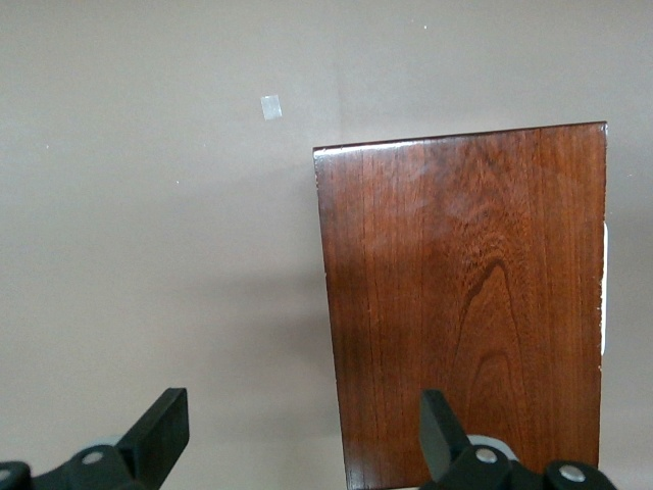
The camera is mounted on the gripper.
Input: What's the z-distance of pixel (581, 250) from the camera?
Output: 35.6cm.
Input: Going by depth from the camera, is pixel (432, 90) the nearer one relative to pixel (445, 255)?
Output: No.
Input: Range to pixel (26, 383)?
Output: 59.3cm.
Input: Roughly how far is pixel (39, 325) from pixel (158, 284) in the actual scene?
Output: 19.2cm.
Input: Estimate the camera's range to pixel (39, 325).
Output: 57.8cm.
Input: Please tell me the depth of pixel (306, 90) as seen from the camera.
Output: 52.8cm.
